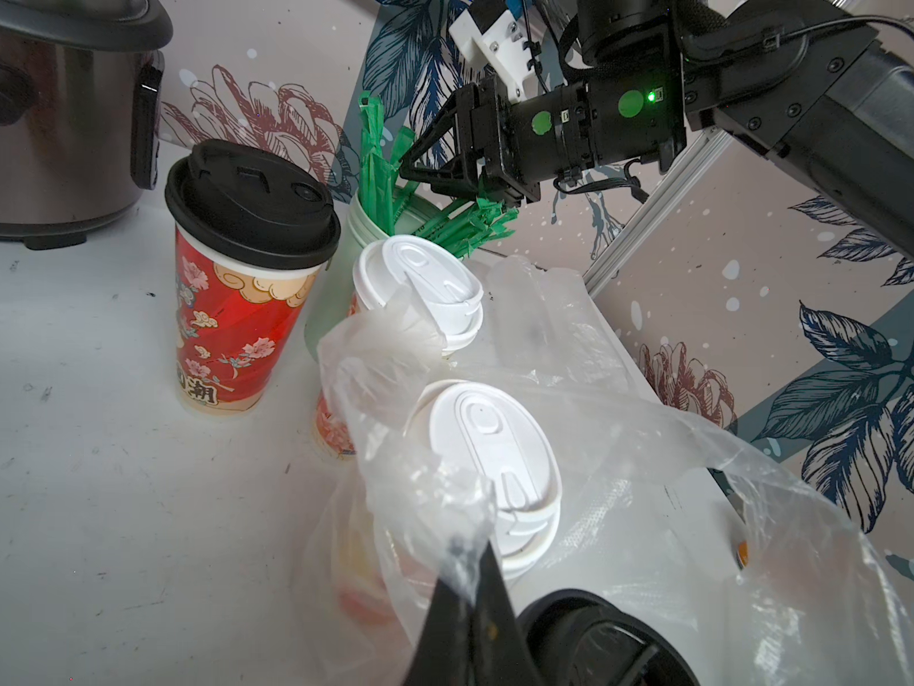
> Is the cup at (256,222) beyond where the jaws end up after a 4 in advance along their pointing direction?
yes
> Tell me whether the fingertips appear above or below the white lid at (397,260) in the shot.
The fingertips appear below the white lid at (397,260) in the shot.
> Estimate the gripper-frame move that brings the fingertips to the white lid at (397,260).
2 in to the left, 1 in up and 7 in forward in the gripper frame.
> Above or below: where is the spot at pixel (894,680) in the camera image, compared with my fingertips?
In the camera image, the spot at pixel (894,680) is below the fingertips.
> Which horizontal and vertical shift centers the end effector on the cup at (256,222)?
It needs 4 in to the left and 2 in up.
